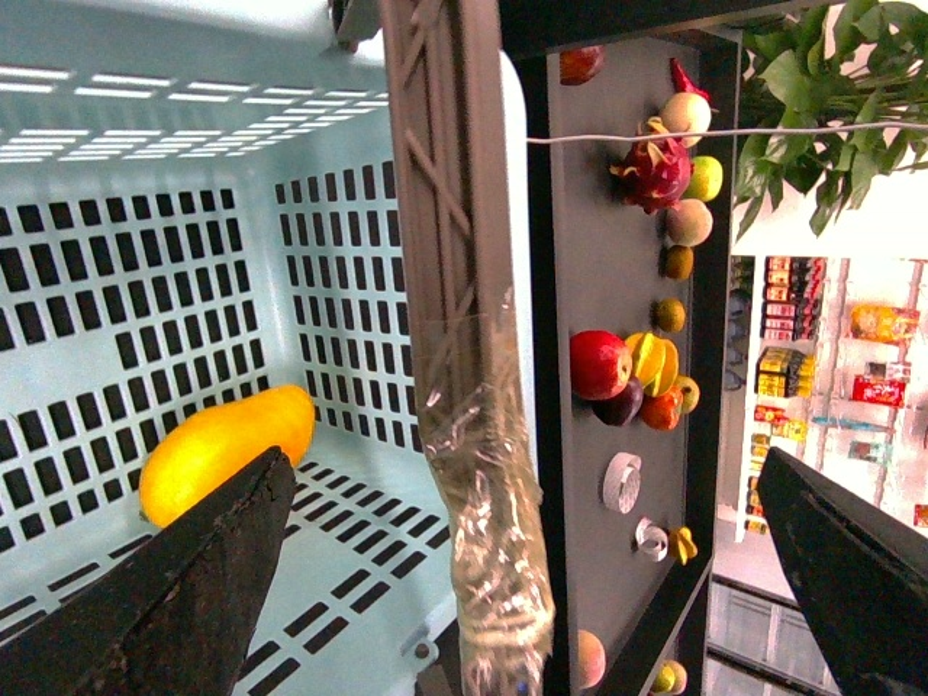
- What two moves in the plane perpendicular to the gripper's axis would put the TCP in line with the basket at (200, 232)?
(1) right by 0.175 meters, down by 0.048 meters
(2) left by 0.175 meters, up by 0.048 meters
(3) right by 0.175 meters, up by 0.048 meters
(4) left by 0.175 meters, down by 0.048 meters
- 4
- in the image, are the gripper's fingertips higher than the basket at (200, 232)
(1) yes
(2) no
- 2
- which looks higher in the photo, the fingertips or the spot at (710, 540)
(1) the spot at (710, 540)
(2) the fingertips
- 2
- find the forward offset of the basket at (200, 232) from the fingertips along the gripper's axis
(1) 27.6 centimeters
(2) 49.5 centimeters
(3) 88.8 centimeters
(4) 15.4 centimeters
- 1
